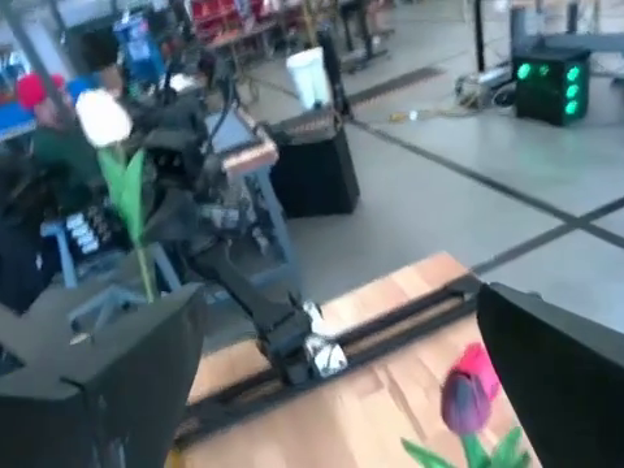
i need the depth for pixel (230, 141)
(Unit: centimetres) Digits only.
206.8
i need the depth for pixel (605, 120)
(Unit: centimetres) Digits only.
295.5
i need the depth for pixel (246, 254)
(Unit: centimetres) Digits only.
234.8
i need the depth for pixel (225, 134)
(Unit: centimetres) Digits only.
219.6
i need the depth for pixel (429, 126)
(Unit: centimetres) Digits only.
370.6
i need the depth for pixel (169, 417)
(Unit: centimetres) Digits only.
8.5
